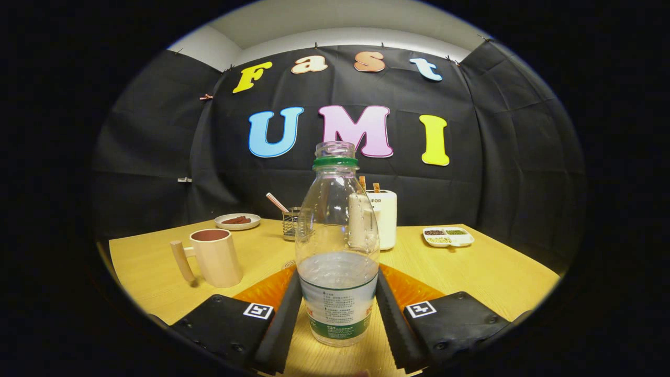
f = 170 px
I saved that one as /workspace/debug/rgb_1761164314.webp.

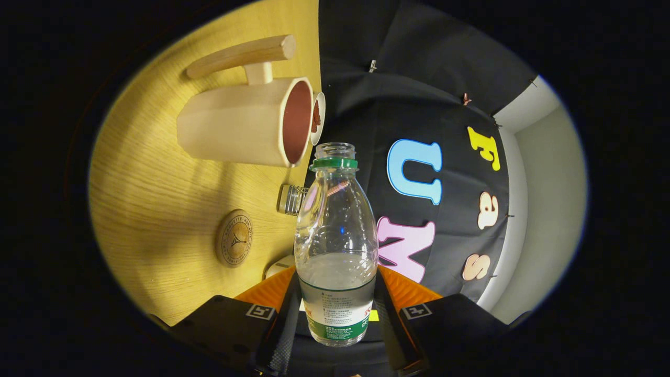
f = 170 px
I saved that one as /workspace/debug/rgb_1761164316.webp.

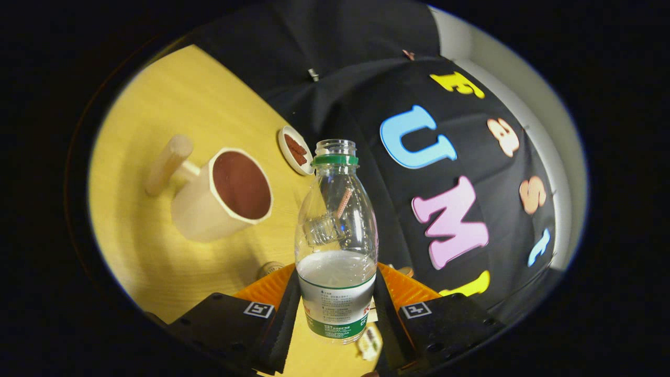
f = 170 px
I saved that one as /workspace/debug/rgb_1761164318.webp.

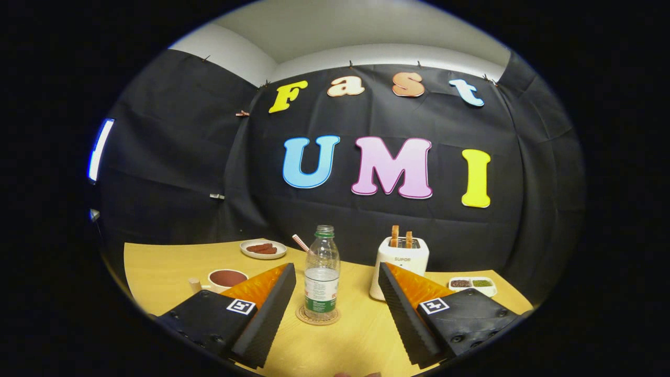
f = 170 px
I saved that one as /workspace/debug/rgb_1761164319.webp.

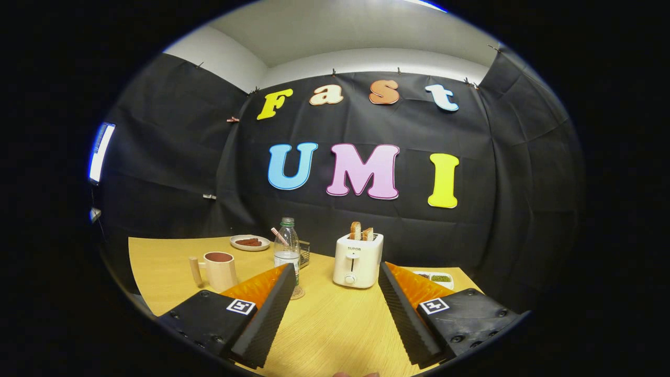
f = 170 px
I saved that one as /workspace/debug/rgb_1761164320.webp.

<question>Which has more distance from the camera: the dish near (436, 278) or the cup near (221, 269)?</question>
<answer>dish</answer>
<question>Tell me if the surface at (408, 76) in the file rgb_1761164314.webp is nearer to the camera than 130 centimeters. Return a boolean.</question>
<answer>True</answer>
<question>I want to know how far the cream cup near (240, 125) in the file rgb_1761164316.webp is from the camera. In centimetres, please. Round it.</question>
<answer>8</answer>
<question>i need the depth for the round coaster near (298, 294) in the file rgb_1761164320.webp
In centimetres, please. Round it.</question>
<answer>36</answer>
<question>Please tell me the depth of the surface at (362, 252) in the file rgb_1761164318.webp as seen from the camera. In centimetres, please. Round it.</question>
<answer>10</answer>
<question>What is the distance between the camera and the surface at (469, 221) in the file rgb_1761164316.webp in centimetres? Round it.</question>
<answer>73</answer>
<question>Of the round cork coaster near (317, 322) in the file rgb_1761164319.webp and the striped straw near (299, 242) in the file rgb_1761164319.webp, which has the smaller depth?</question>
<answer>round cork coaster</answer>
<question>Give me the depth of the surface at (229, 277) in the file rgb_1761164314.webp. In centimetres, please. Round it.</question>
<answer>21</answer>
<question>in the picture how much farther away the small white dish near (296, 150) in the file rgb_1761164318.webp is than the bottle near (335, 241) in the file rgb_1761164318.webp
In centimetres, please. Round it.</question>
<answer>49</answer>
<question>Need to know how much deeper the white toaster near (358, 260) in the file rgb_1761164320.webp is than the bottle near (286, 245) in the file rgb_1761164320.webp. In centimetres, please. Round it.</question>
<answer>7</answer>
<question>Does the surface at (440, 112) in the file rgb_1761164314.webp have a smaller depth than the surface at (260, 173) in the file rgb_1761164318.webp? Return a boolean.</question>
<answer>False</answer>
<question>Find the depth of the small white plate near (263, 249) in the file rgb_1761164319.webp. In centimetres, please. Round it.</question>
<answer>64</answer>
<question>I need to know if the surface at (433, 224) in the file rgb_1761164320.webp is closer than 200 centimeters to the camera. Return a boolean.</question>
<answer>True</answer>
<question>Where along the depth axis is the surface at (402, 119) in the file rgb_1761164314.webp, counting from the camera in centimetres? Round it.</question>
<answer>71</answer>
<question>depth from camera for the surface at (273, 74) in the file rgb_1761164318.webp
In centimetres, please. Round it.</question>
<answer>68</answer>
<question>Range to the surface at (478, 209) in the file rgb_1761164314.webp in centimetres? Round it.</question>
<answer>67</answer>
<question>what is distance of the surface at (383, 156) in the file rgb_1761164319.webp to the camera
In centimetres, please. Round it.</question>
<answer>73</answer>
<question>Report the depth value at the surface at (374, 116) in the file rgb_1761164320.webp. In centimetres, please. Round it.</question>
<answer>85</answer>
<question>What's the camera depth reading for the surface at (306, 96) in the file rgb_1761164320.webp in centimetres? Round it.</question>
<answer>103</answer>
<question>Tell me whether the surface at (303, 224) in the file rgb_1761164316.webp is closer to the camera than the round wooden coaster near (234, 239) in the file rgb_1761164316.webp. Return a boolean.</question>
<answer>True</answer>
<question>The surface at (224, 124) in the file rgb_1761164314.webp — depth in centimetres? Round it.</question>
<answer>86</answer>
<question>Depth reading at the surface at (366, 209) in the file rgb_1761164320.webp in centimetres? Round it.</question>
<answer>78</answer>
